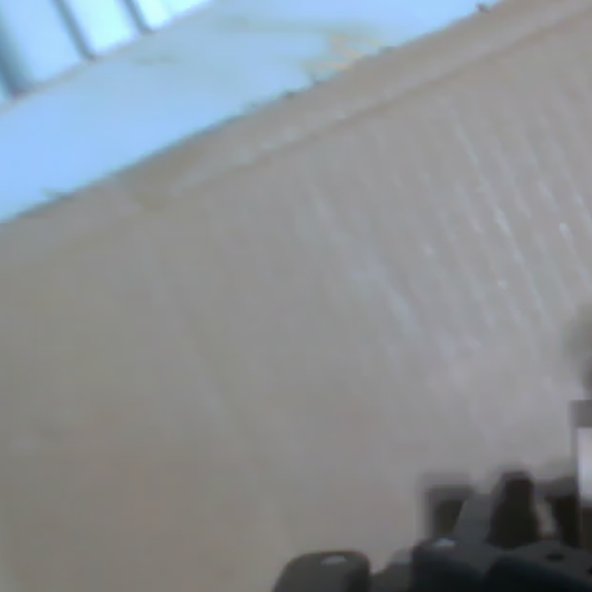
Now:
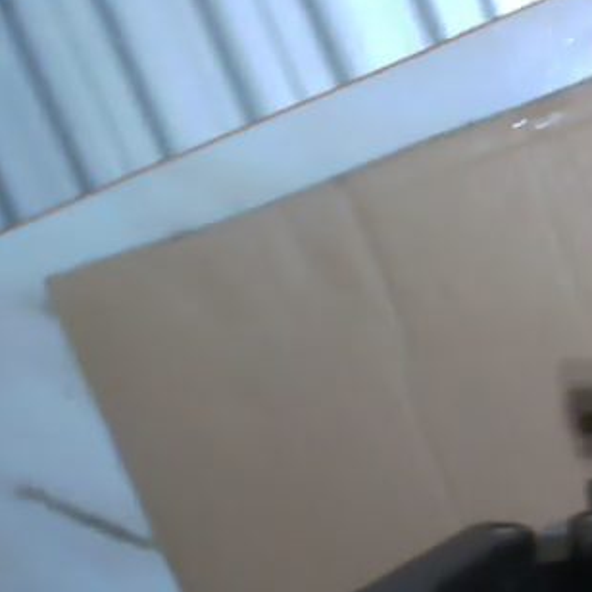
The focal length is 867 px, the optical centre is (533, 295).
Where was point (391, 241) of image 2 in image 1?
out of view
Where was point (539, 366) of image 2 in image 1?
[182, 519]
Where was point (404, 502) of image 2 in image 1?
out of view
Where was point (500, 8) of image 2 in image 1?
[96, 49]
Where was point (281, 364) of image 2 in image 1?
out of view
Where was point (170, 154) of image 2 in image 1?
out of view
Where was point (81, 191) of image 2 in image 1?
out of view
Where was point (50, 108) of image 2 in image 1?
out of view
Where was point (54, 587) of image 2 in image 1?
out of view
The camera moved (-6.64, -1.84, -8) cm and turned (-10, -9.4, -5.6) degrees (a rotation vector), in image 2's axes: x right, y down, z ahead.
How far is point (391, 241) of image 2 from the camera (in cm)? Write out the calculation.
Match in image 1: out of view, so can't triangulate
Depth by eye: about 36.3 cm
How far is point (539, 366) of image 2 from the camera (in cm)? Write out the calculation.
Match in image 1: (182, 519)
Lens distortion: small
With the camera's turn undone = (182, 519) rotated by (10, 9.4, 5.6) degrees = (334, 330)
Shift in x = 334 - 539 = -205 px
Pixels from centre = 334 - 533 = -199 px
Depth = (focal length * move right - pixels from centre * move ahead) / shift = (867 * (-6.64) - (-199) * (-8)) / (-205) = (-5756.88 - 1592) / (-205) = -7348.88 / (-205) = 35.8 cm
